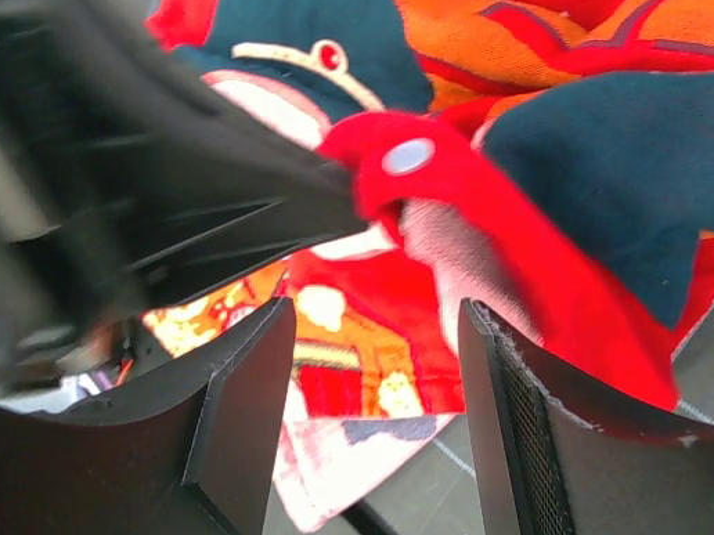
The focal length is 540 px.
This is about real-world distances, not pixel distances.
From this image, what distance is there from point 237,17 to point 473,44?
0.217m

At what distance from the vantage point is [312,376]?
36.7 centimetres

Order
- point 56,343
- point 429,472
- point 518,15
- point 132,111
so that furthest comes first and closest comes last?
point 429,472 > point 518,15 > point 56,343 > point 132,111

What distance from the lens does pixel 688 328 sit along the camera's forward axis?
259mm

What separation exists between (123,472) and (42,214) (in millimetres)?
77

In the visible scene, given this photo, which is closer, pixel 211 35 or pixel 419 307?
pixel 419 307

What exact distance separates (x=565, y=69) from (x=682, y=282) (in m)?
0.112

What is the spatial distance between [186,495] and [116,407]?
0.053ft

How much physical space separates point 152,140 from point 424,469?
0.286 meters

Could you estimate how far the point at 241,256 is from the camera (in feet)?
0.583

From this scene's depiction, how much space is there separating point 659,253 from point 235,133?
18.1 cm

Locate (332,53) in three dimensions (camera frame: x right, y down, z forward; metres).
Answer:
(-0.017, -0.151, 0.376)

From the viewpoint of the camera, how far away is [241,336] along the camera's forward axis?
0.114m

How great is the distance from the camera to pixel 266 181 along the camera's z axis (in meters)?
0.157

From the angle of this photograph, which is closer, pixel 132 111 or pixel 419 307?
pixel 132 111

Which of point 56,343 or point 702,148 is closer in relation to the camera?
point 56,343

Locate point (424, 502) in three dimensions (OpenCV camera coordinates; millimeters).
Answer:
(43, 151, 350)

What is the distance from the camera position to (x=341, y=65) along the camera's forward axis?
37.6cm

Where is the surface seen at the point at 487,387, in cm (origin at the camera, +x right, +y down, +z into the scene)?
(2.6, 2.4, 10.8)

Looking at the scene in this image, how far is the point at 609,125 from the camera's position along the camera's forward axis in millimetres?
199

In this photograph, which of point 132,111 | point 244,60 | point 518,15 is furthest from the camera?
point 244,60

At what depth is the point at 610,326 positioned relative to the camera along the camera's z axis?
163mm

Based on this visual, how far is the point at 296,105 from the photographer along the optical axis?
0.373 meters
